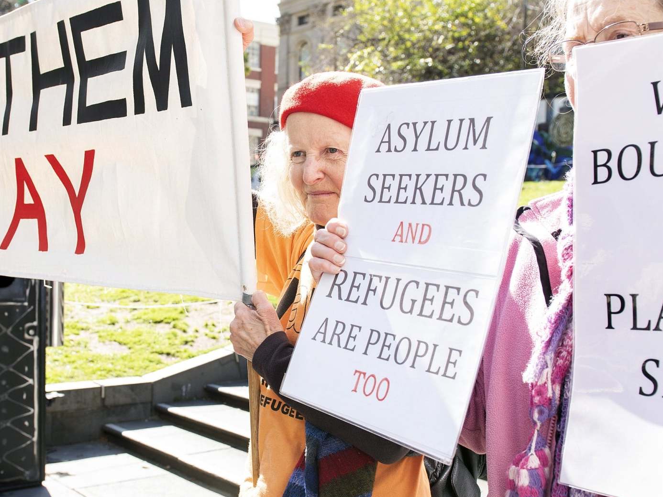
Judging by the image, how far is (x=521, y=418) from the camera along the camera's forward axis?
1.44m

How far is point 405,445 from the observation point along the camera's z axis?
138 centimetres

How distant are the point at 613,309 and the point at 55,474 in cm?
531

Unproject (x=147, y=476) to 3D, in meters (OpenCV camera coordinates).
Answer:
(-1.28, 1.59, 5.92)

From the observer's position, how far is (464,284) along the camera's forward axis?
1.41 m

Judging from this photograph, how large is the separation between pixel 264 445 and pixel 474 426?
0.54m

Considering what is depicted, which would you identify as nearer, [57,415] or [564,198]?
[564,198]

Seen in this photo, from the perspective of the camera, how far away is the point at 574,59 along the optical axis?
132cm

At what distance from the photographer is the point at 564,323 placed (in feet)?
4.49

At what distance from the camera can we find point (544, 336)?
1.37 metres

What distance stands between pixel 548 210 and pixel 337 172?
0.54 m

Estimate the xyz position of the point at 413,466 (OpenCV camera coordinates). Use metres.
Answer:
(0.17, 0.46, 1.84)

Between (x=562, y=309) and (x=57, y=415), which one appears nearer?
(x=562, y=309)

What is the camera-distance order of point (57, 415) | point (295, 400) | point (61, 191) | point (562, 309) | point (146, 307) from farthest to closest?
point (146, 307) > point (57, 415) > point (61, 191) > point (295, 400) > point (562, 309)

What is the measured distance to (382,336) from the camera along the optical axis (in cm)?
152

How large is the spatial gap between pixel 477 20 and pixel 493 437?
1768 cm

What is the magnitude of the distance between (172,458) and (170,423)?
3.21 ft

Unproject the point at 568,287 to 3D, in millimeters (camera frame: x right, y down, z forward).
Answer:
(366, 62, 1374)

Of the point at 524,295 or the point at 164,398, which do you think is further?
the point at 164,398

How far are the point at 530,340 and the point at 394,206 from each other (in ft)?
1.09

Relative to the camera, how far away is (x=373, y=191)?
161 cm

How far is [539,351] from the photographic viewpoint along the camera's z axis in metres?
1.37

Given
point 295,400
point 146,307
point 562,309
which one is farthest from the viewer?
point 146,307
